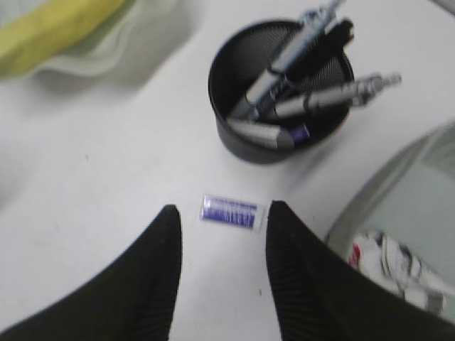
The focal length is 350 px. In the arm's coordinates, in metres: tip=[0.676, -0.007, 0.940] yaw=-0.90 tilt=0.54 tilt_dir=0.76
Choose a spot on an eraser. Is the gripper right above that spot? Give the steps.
Eraser: pixel (232, 211)
Spot straight below the gripper: (232, 211)
Offset right in the image: about 0.000 m
Offset up in the image: about 0.000 m
Image right, in the arm's axes = (cos(yaw), sin(yaw)) = (cos(-0.90), sin(-0.90)) = (0.622, -0.783)
Image up, in the arm's axes = (-sin(yaw), cos(yaw)) = (0.783, 0.622)
Move = offset right * image right + offset up * image up = 0.000 * (0.622, -0.783) + 0.000 * (0.783, 0.622) = (0.000, 0.000) m
Goal = tip + move = (0.676, -0.007) + (0.000, 0.000) = (0.676, -0.007) m
Distance to move = sqrt(0.000^2 + 0.000^2) = 0.000 m
Lined up (within 0.02 m)? 0.000 < 0.02, so yes
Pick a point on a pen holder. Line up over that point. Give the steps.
Pen holder: pixel (281, 92)
Spot straight below the gripper: (232, 211)
Offset right in the image: about 0.032 m
Offset up in the image: about 0.076 m
Image right, in the arm's axes = (cos(yaw), sin(yaw)) = (cos(-0.90), sin(-0.90)) = (0.622, -0.783)
Image up, in the arm's axes = (-sin(yaw), cos(yaw)) = (0.783, 0.622)
Move = offset right * image right + offset up * image up = 0.032 * (0.622, -0.783) + 0.076 * (0.783, 0.622) = (0.079, 0.022) m
Goal = tip + move = (0.676, -0.007) + (0.079, 0.022) = (0.755, 0.015) m
Distance to move = sqrt(0.079^2 + 0.022^2) = 0.082 m
Lined up already (within 0.02 m)? 0.082 >= 0.02, so no
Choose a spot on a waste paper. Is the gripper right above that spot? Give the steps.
Waste paper: pixel (388, 266)
Spot straight below the gripper: (232, 211)
Offset right in the image: about 0.110 m
Offset up in the image: about -0.037 m
Image right, in the arm's axes = (cos(yaw), sin(yaw)) = (cos(-0.90), sin(-0.90)) = (0.622, -0.783)
Image up, in the arm's axes = (-sin(yaw), cos(yaw)) = (0.783, 0.622)
Move = offset right * image right + offset up * image up = 0.110 * (0.622, -0.783) + (-0.037) * (0.783, 0.622) = (0.039, -0.109) m
Goal = tip + move = (0.676, -0.007) + (0.039, -0.109) = (0.715, -0.116) m
Distance to move = sqrt(0.039^2 + (-0.109)^2) = 0.116 m
Lined up (within 0.02 m)? 0.116 >= 0.02, so no
